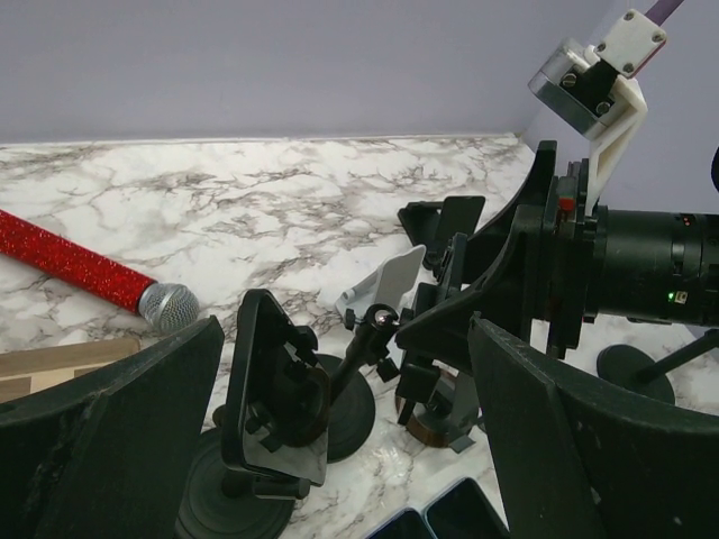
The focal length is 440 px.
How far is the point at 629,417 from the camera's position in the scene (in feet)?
0.225

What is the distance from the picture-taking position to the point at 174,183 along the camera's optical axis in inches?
22.73

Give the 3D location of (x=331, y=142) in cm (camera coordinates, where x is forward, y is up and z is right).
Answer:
(73.7, 22.3, -5.1)

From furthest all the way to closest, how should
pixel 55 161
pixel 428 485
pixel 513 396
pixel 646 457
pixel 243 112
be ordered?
pixel 243 112
pixel 55 161
pixel 428 485
pixel 513 396
pixel 646 457

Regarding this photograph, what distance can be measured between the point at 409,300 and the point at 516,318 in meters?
0.343

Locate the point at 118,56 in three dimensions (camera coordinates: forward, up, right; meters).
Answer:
(0.516, 0.259, -0.290)

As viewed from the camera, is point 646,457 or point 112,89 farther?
point 112,89

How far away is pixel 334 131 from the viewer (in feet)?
2.461

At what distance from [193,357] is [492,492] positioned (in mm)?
429

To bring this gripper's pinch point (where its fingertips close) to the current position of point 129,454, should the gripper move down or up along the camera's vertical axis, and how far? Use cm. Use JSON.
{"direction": "down", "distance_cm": 1.9}

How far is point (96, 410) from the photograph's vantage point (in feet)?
0.260

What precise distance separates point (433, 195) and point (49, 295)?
1.786 feet

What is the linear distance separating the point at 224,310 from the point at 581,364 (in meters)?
0.478

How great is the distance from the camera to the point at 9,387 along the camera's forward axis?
0.357m

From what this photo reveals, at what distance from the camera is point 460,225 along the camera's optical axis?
0.599 meters

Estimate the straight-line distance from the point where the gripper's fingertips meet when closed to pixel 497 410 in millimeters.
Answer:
55

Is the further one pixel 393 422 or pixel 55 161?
pixel 55 161

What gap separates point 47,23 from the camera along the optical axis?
462mm

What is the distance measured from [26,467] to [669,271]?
24.1 centimetres

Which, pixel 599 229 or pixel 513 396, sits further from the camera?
pixel 599 229

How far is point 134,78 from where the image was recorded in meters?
0.542

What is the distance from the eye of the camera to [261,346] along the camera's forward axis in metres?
0.179

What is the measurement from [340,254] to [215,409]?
0.259 meters

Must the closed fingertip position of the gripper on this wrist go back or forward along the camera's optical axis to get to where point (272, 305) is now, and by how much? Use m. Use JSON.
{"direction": "forward", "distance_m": 0.041}

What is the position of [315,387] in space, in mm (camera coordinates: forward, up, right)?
(232, -60, -25)

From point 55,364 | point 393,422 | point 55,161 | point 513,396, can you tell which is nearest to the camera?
point 513,396

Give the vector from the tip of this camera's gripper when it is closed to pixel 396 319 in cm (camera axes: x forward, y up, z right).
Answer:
(18.8, -1.5, 3.2)
